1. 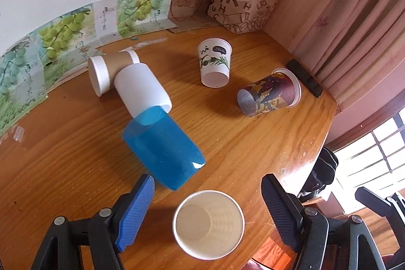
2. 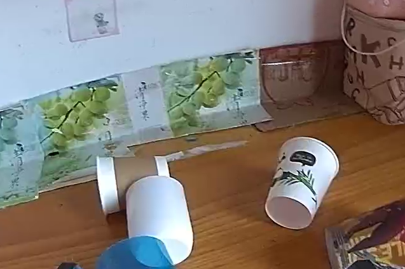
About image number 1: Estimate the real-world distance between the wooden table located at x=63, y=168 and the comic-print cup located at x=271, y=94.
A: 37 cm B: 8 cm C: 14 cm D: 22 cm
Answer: A
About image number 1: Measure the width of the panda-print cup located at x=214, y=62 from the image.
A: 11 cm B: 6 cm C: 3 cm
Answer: B
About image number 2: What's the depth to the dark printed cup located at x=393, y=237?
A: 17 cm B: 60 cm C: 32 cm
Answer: C
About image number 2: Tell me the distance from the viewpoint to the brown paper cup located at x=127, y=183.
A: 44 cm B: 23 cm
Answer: A
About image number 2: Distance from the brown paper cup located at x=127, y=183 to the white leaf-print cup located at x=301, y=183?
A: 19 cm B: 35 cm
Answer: A
